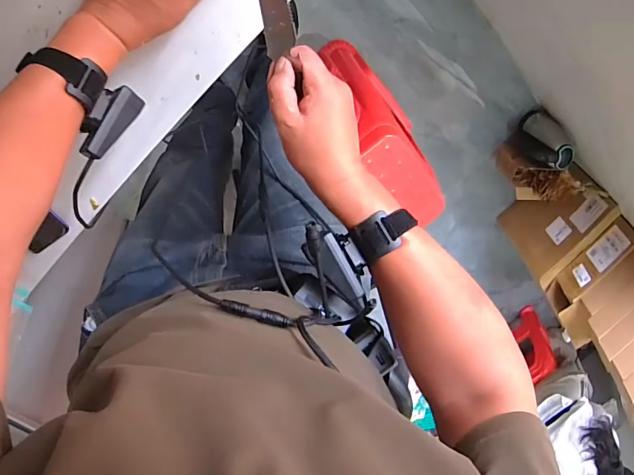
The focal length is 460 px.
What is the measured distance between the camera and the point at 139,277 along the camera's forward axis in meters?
0.547

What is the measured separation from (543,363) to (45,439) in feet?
7.992

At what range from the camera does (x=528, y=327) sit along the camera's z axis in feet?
7.058

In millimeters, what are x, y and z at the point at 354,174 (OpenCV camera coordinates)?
(35, -56, 411)

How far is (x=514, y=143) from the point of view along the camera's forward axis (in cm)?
158.9

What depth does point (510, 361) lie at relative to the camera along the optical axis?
1.161ft

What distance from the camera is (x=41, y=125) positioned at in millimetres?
281

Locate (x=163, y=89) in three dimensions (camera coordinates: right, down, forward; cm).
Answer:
(-15.4, -15.4, 43.3)

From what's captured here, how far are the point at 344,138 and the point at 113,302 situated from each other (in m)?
0.349

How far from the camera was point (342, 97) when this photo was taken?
39.5cm

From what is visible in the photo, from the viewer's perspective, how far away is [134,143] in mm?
468

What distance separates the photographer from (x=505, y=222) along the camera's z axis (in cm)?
178.6

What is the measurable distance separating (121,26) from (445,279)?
1.145 feet

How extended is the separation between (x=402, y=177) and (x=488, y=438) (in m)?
0.744

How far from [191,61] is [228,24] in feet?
0.177

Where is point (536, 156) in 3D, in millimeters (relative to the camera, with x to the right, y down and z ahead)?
(785, -250, 1444)

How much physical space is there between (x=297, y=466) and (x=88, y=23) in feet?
1.186

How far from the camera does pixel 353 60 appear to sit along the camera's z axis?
120.1 centimetres
